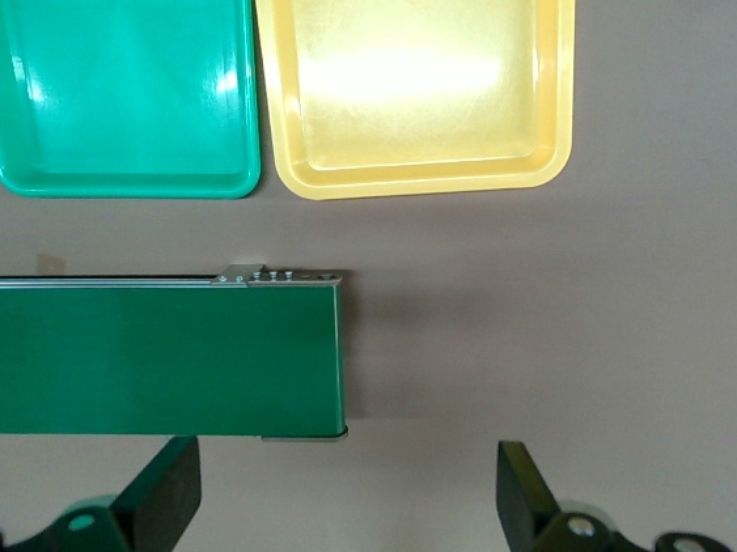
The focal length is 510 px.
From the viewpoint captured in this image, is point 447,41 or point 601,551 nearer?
point 601,551

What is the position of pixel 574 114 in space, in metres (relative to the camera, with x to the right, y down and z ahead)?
(0.189, -0.149, 0.454)

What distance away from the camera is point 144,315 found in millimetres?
461

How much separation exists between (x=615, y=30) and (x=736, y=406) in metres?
0.407

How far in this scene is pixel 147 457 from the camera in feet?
1.928

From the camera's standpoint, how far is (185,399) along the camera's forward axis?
48.1cm

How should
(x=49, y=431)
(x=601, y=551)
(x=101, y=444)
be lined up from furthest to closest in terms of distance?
1. (x=101, y=444)
2. (x=49, y=431)
3. (x=601, y=551)

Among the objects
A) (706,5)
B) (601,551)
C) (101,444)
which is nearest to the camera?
(601,551)

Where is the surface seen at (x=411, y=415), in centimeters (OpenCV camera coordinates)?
(4.7, 15.1, 55.1)

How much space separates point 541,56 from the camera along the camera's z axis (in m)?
0.439

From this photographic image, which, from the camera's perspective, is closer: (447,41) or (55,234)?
(447,41)

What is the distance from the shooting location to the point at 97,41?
466 millimetres

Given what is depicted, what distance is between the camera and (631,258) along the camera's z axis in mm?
488

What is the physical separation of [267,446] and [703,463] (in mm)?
484

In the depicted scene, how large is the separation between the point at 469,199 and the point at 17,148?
1.422 ft

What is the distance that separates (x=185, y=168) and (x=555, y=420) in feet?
1.519

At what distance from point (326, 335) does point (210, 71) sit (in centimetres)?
26.5

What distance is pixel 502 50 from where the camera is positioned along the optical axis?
44.4 cm

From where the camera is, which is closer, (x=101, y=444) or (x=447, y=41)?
(x=447, y=41)

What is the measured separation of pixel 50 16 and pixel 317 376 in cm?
40.8

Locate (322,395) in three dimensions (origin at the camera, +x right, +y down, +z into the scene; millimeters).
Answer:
(-42, 111, 474)

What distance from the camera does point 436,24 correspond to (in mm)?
441

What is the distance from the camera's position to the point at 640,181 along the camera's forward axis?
0.467 metres
